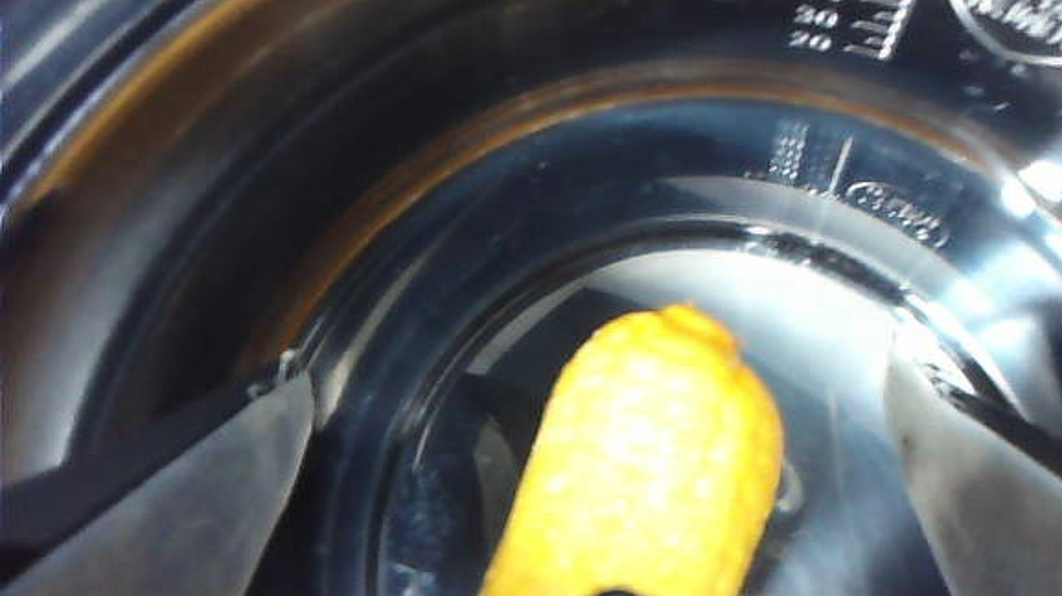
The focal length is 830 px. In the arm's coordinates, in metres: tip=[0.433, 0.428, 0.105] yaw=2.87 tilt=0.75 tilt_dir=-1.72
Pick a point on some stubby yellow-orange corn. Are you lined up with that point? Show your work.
Stubby yellow-orange corn: at (643, 484)
Where the gripper would land if lowered straight down: (602, 376)
Offset right in the picture ~ 0.008 m
Offset up in the picture ~ -0.017 m
Picture right, in the arm's axes = (cos(yaw), sin(yaw)) = (cos(2.87), sin(2.87)) = (-0.963, 0.268)
Picture up, in the arm's axes = (-sin(yaw), cos(yaw)) = (-0.268, -0.963)
Move = offset right * picture right + offset up * picture up = 0.008 * (-0.963, 0.268) + (-0.017) * (-0.268, -0.963) = (-0.003, 0.019) m
Target = tip + move = (0.433, 0.428) + (-0.003, 0.019) = (0.430, 0.447) m
Length of the move = sqrt((-0.003)**2 + 0.019**2) = 0.019 m
Lined up (within 0.02 m)? 0.019 < 0.02, so yes
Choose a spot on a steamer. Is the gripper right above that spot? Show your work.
Steamer: at (553, 17)
Where the gripper would land if lowered straight down: (602, 376)
Offset right in the picture ~ -0.007 m
Offset up in the picture ~ 0.059 m
Picture right, in the arm's axes = (cos(yaw), sin(yaw)) = (cos(2.87), sin(2.87)) = (-0.963, 0.268)
Picture up, in the arm's axes = (-sin(yaw), cos(yaw)) = (-0.268, -0.963)
Move = offset right * picture right + offset up * picture up = -0.007 * (-0.963, 0.268) + 0.059 * (-0.268, -0.963) = (-0.009, -0.059) m
Target = tip + move = (0.433, 0.428) + (-0.009, -0.059) = (0.424, 0.369) m
Length of the move = sqrt((-0.009)**2 + (-0.059)**2) = 0.060 m
Lined up (within 0.02 m)? 0.060 >= 0.02, so no
